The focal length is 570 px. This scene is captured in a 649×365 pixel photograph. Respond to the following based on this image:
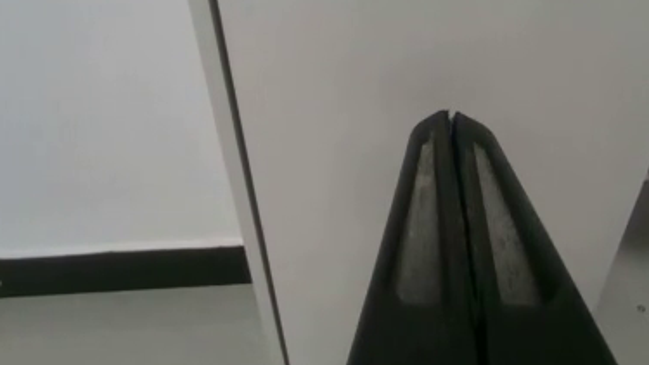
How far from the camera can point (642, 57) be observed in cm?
28.0

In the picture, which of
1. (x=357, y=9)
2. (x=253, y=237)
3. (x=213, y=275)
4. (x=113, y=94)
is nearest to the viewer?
(x=357, y=9)

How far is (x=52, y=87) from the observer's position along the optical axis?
0.647 meters

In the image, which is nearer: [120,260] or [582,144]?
[582,144]

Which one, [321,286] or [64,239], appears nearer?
[321,286]

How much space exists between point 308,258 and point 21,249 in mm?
582

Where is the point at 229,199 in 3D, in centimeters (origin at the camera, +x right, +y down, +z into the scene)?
(-11.8, 2.1, 75.1)

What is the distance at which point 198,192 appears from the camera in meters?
0.741

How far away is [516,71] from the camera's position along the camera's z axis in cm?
28.4

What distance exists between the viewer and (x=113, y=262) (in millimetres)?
813

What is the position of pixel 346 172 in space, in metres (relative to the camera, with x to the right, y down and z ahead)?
(0.014, -0.006, 0.326)

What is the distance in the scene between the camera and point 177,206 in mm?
758

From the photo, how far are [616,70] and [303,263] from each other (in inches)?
8.77

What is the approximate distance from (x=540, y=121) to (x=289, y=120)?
139 mm

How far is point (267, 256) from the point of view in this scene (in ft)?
1.218

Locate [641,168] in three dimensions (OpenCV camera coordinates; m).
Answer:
(0.199, -0.008, 0.334)

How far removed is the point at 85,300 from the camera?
0.843 m

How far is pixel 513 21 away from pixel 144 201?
58.9cm

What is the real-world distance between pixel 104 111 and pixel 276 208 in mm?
396

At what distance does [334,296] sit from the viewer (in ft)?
1.324

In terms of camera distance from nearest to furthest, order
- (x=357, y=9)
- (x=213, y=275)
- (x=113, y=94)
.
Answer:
1. (x=357, y=9)
2. (x=113, y=94)
3. (x=213, y=275)

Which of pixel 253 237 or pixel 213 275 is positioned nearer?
pixel 253 237

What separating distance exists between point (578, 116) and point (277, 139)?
0.168 m
